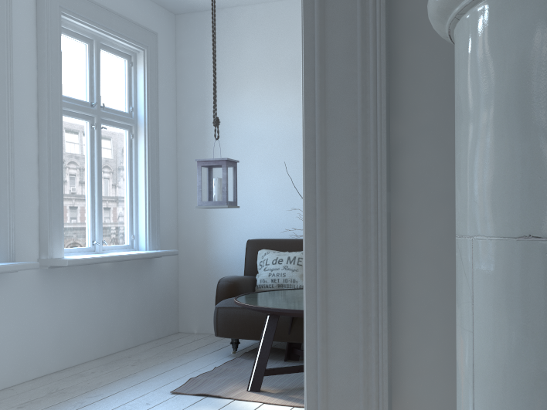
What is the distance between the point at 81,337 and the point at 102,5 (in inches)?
92.8

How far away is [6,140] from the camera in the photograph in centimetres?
396

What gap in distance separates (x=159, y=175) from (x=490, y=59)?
489cm

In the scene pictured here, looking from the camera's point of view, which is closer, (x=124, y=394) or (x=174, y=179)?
(x=124, y=394)

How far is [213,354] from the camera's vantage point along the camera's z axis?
501 centimetres

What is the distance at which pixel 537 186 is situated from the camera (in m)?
0.82

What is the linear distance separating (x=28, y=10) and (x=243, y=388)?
2.67m

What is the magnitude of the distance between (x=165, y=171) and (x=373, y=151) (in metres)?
4.64

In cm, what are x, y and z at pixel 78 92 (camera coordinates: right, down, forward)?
(-139, -80, 486)

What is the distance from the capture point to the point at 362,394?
1.37 m

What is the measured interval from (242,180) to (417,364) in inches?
178

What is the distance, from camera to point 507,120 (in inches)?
33.9

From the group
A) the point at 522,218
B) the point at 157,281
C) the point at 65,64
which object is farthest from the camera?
the point at 157,281

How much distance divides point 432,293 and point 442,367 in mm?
150

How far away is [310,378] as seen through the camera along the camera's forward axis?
55.8 inches

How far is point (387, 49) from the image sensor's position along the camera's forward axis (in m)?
1.39

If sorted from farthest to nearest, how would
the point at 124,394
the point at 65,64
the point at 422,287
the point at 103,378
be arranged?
the point at 65,64
the point at 103,378
the point at 124,394
the point at 422,287

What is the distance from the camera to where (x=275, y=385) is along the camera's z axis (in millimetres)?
4012

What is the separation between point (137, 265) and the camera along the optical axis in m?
5.39

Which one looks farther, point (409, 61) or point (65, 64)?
point (65, 64)

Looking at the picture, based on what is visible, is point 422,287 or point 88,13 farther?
point 88,13

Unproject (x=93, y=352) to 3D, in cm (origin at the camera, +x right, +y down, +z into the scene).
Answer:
(-129, 105, 481)

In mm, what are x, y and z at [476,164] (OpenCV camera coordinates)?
(273, -55, 932)
